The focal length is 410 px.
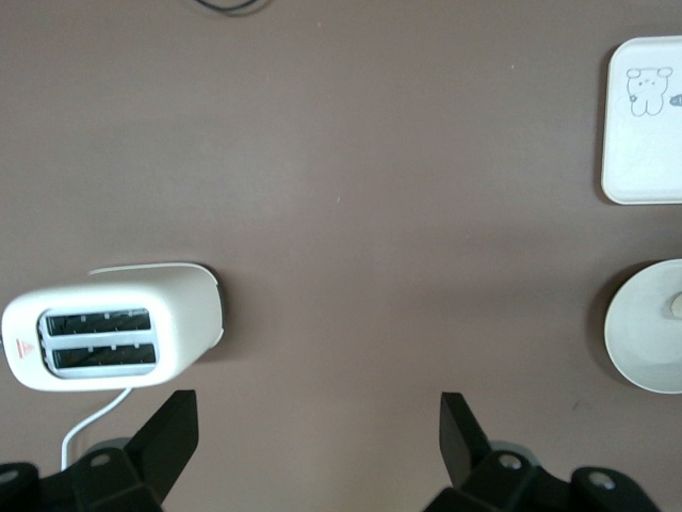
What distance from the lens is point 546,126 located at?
1.899 ft

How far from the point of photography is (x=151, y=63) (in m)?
0.590

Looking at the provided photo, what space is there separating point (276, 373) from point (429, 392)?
23.9 centimetres

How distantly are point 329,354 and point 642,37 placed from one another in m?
0.621

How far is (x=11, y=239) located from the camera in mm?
632

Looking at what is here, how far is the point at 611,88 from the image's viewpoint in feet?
1.851

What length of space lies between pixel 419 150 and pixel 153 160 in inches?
15.33

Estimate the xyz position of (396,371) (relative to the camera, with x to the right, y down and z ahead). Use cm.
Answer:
(8.1, 17.0, 63.4)

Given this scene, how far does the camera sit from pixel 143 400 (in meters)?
0.657

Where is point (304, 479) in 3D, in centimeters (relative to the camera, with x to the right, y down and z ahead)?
(-6.5, 35.4, 66.4)

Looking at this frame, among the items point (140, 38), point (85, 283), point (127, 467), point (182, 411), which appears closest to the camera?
point (127, 467)

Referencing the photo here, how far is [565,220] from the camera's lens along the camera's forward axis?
59.5 cm

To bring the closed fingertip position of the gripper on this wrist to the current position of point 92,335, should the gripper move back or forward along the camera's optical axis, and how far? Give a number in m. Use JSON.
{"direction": "forward", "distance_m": 0.335}

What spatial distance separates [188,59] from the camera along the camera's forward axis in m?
0.587

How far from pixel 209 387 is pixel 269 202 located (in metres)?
0.307

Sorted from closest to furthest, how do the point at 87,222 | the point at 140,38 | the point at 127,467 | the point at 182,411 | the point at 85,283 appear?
the point at 127,467 → the point at 182,411 → the point at 85,283 → the point at 140,38 → the point at 87,222

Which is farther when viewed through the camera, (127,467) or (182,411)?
(182,411)

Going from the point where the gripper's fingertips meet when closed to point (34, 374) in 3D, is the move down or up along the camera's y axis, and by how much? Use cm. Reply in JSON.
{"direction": "down", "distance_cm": 7.4}

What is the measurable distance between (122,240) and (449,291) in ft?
1.643

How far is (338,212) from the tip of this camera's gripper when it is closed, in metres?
0.462

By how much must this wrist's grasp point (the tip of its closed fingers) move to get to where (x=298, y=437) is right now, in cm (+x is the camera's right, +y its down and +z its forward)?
(-6.2, 22.0, 49.1)

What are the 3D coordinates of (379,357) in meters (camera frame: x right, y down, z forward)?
(0.054, 0.149, 0.632)

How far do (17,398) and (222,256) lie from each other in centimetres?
41.8

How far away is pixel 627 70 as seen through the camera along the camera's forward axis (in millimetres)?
560

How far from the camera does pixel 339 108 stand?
1.927 feet

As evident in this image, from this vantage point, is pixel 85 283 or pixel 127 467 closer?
pixel 127 467

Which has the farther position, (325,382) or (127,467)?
(325,382)
